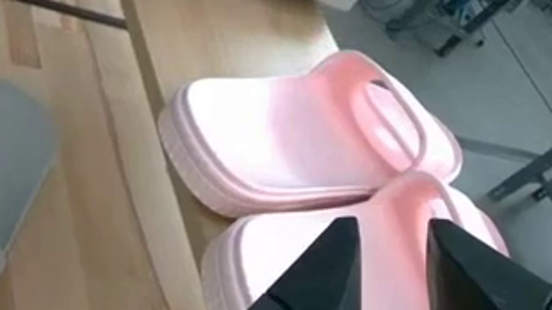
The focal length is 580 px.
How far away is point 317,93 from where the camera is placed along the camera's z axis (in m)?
0.376

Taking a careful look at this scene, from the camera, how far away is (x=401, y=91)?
36.4cm

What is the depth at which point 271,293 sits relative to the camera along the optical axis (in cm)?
7.5

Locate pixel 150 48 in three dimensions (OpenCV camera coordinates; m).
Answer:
(-0.070, -0.060, 0.339)

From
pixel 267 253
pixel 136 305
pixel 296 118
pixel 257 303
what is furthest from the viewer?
pixel 136 305

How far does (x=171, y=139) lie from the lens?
28.6 cm

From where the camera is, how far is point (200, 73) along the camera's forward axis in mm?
354

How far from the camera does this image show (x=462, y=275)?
8.3 centimetres

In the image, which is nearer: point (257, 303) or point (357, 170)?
point (257, 303)

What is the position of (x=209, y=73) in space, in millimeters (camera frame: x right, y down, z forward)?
(-39, -49, 361)

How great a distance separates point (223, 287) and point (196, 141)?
71 mm

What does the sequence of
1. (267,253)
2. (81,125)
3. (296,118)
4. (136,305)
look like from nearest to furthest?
(267,253)
(296,118)
(136,305)
(81,125)

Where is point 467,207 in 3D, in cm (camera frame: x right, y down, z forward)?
(11.6, 3.2, 34.1)

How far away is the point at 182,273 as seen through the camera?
1.489 feet

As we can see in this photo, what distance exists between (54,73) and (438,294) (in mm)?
450

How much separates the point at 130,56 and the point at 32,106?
15.7 centimetres

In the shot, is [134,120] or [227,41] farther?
[134,120]

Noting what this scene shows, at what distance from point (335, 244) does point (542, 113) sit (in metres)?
4.688

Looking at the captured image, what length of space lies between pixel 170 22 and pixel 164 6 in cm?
1.4

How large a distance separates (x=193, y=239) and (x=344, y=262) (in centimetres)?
20.9

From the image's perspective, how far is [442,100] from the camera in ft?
10.600

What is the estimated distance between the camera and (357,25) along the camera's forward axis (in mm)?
3104

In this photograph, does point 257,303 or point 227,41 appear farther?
point 227,41
